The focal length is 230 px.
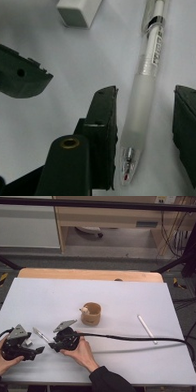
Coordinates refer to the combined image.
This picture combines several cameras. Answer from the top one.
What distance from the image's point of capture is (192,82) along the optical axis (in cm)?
12.0

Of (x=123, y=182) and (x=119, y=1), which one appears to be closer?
(x=123, y=182)

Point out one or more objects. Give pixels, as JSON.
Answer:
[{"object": "clear plastic pen", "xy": [151, 63]}]

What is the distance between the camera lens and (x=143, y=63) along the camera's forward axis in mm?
126

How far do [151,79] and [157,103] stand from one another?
1.3 cm

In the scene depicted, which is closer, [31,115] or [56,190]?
[56,190]

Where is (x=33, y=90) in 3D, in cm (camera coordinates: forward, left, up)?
(9.7, 2.5, 0.3)

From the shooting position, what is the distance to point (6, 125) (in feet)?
0.472

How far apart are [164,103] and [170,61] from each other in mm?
27

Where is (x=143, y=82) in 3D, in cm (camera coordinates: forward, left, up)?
(12.3, -2.4, 0.8)

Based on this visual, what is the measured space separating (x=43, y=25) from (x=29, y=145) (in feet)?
0.303

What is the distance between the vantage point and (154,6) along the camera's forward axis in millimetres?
142

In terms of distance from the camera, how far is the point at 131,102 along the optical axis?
4.81 inches

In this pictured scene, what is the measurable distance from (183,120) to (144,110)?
0.123ft

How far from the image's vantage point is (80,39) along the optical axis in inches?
6.31

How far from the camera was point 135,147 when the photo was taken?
112 millimetres

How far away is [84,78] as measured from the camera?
143 mm
